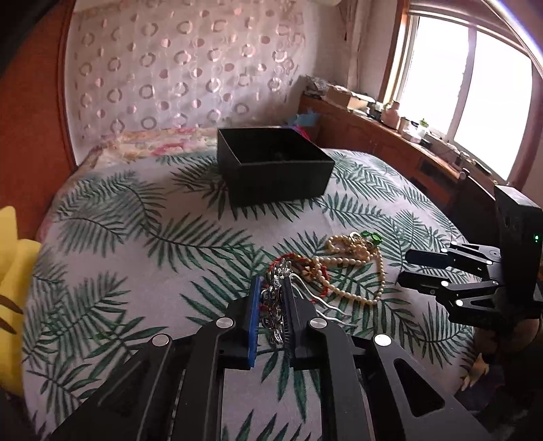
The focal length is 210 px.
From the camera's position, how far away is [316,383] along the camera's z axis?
11.8cm

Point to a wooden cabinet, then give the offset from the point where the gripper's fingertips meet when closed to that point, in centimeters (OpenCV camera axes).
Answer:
(390, 142), offset (84.2, -65.9, 108.3)

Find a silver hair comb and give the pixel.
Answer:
(277, 305)

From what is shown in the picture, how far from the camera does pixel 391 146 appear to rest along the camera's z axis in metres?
1.210

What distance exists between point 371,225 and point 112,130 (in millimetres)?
2221

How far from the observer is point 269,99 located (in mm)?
1851

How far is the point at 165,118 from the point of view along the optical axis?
1.597 m

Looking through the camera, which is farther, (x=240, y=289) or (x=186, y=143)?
(x=186, y=143)

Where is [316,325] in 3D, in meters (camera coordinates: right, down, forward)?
(0.018, 0.038, 0.077)

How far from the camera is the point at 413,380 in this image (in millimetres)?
45

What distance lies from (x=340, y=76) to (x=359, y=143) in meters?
0.978

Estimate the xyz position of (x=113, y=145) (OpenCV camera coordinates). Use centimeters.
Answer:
(-92.9, -50.2, 89.1)

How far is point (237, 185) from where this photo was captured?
221 mm

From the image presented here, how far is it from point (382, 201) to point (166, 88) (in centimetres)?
200.8

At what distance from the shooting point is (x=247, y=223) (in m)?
0.227

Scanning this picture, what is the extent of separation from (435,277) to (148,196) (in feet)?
1.097

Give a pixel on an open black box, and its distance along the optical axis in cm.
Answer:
[278,176], 23.2 cm

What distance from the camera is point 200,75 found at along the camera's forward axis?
4.750ft

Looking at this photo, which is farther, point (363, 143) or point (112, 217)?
point (363, 143)

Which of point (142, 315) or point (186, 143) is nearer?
point (142, 315)
